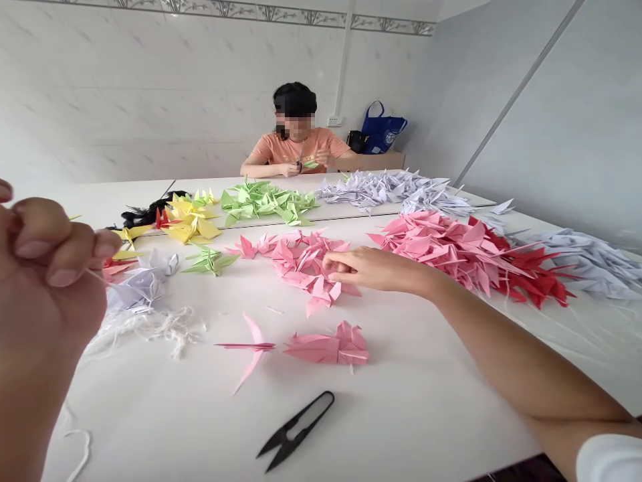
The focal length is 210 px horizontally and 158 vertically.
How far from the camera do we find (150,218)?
572mm

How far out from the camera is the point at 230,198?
2.231ft

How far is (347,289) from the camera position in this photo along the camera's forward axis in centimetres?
41.0

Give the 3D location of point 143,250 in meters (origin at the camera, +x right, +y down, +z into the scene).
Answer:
(-0.437, 0.031, 0.472)

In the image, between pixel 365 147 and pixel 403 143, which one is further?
pixel 403 143

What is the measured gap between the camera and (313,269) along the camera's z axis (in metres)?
0.442

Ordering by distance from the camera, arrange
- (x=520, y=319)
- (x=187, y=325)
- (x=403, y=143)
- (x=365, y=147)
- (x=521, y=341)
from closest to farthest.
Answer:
(x=521, y=341) → (x=187, y=325) → (x=520, y=319) → (x=365, y=147) → (x=403, y=143)

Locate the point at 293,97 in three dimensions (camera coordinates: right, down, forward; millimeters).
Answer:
(-120, -822, 906)

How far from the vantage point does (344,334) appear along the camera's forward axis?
0.317 meters

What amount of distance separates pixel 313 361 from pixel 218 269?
0.913 feet

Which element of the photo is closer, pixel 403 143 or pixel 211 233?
pixel 211 233

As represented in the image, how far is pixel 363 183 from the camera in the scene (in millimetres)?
865

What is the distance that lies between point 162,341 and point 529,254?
2.370 feet

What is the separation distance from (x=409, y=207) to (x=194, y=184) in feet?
2.965

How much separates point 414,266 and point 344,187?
25.14 inches

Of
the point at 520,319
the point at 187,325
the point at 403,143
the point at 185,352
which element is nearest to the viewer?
the point at 185,352

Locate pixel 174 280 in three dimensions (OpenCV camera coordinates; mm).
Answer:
(-301, 107, 402)

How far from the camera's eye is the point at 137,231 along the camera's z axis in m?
0.500

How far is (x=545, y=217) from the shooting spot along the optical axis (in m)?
1.364

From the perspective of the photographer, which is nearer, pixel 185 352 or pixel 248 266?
pixel 185 352

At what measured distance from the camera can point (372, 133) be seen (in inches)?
75.47

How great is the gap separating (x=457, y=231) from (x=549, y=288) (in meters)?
0.192

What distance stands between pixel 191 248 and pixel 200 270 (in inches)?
4.67
